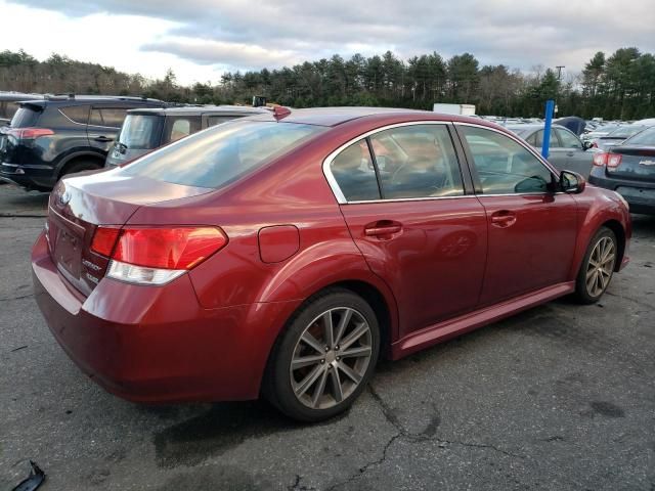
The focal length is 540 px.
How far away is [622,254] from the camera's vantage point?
4789mm

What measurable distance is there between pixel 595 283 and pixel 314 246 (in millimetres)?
3079

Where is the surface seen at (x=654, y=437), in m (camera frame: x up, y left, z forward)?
(-0.97, -1.64, 2.70)

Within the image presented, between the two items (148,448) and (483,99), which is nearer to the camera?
(148,448)

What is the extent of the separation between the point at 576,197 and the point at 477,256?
1331 millimetres

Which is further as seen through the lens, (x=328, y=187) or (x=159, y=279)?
(x=328, y=187)

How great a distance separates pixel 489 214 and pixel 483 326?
0.83 m

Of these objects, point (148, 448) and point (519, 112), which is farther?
point (519, 112)

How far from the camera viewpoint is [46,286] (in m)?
2.73

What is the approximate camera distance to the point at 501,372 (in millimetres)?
3350

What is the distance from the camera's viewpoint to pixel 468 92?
79.6 meters

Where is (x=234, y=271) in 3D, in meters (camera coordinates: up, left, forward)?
(-0.11, 0.39, 2.27)

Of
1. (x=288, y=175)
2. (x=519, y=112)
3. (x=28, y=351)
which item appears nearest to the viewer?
(x=288, y=175)

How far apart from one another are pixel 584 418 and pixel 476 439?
2.19 feet

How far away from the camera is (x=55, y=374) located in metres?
3.18

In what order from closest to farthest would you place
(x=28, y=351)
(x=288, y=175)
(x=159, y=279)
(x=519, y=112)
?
1. (x=159, y=279)
2. (x=288, y=175)
3. (x=28, y=351)
4. (x=519, y=112)

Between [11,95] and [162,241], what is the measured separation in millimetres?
11850

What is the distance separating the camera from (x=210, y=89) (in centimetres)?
5875

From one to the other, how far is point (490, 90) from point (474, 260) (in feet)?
271

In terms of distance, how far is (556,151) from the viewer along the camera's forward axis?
10625 millimetres

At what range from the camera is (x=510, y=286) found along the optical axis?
365 centimetres

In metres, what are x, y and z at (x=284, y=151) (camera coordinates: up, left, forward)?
(0.47, 0.22, 2.71)

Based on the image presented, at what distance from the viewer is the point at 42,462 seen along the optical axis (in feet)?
7.86
